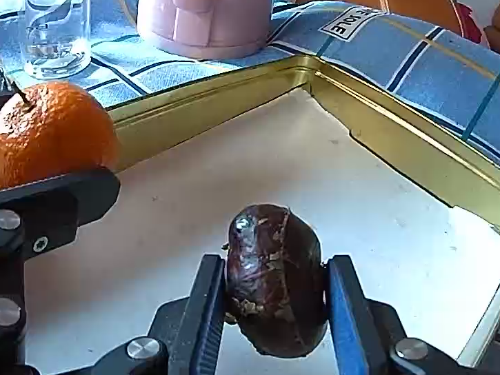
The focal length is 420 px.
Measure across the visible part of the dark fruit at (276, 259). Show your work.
Real span: about 4.2 cm
Edge pixels: (274, 357), (278, 205)
Span in the image = sqrt((278 - 274)^2 + (357 - 205)^2) = 152 px
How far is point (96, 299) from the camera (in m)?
0.167
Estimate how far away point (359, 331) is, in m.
0.081
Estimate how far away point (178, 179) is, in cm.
23.6
